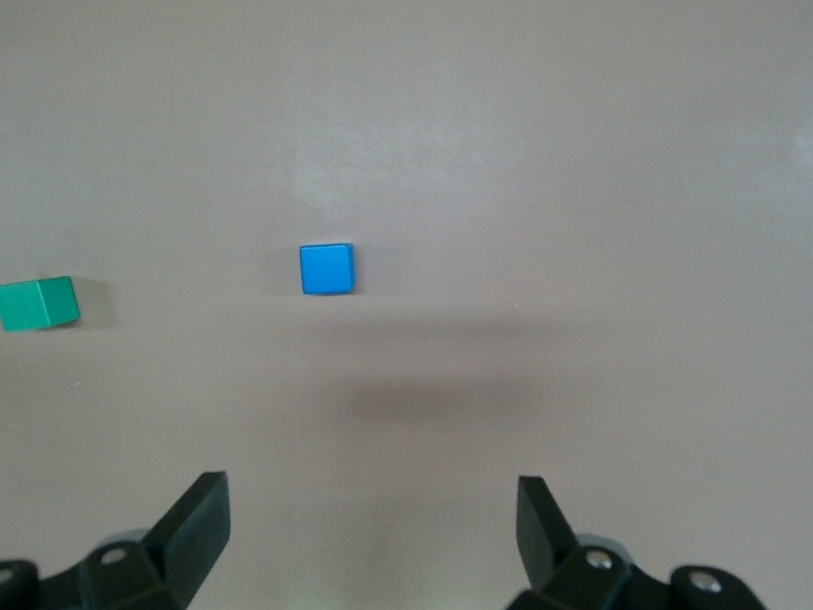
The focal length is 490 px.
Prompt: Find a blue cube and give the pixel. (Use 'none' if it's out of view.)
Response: x=327, y=267

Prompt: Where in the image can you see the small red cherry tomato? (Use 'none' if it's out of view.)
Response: none

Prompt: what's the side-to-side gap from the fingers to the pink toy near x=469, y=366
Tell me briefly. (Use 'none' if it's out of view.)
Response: none

